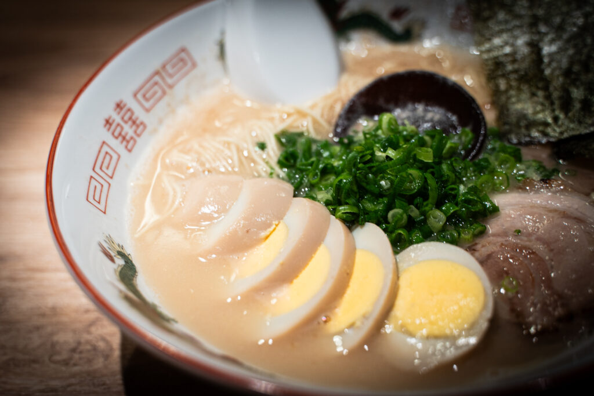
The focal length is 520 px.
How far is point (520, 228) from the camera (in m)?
0.188
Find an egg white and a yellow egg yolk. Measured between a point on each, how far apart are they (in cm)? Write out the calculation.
Egg white: at (441, 345), depth ≈ 15.9 cm
Yellow egg yolk: at (437, 298), depth ≈ 16.4 cm
Difference across the image ≈ 1.3 cm
Depth difference = 16.4 - 15.9 = 0.5 cm
Straight-line distance = √(difference across the image² + depth difference²) = √(1.3² + 0.5²) = 1.4 cm
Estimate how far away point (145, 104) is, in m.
0.239
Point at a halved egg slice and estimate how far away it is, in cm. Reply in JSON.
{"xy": [437, 306], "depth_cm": 16.3}
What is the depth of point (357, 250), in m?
0.179
